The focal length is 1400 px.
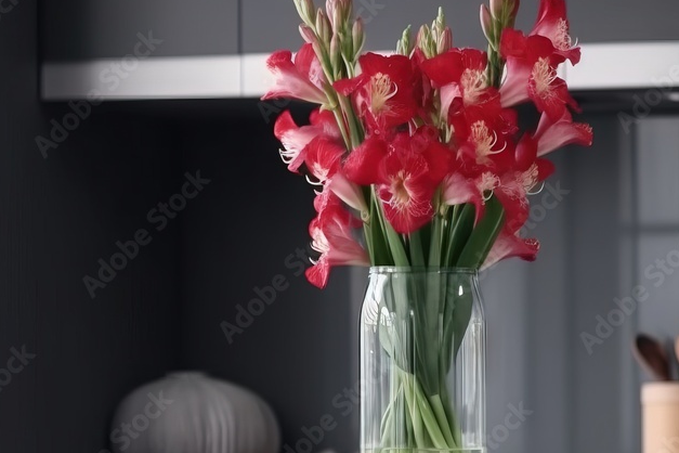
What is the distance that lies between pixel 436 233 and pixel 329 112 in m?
0.12

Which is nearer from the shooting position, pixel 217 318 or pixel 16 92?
pixel 16 92

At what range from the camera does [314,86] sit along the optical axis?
1.02 metres

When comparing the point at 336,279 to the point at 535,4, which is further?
the point at 336,279

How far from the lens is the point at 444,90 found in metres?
0.97

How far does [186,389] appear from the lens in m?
2.57

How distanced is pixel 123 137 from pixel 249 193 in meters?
0.28

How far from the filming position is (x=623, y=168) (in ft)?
8.54

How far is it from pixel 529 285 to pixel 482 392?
168 centimetres

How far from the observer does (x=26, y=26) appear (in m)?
2.41

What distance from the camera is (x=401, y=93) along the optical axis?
3.15 ft

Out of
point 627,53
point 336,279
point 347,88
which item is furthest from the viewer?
point 336,279

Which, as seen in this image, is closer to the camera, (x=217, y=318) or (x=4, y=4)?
(x=4, y=4)

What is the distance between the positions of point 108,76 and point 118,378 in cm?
58

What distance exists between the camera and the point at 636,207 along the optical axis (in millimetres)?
2596

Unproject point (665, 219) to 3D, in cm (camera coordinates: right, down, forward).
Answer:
(60, -1, 258)

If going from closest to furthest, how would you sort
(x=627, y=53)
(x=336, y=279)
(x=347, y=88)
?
(x=347, y=88) < (x=627, y=53) < (x=336, y=279)

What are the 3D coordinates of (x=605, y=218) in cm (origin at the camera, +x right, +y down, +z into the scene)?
(50, -2, 261)

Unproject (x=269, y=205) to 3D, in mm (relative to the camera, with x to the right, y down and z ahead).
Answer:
(-139, -42, 2784)

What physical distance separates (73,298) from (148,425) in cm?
27

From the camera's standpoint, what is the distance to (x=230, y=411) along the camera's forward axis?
101 inches

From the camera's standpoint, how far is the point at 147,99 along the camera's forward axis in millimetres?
2396

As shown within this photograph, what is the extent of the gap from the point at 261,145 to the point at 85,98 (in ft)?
1.55
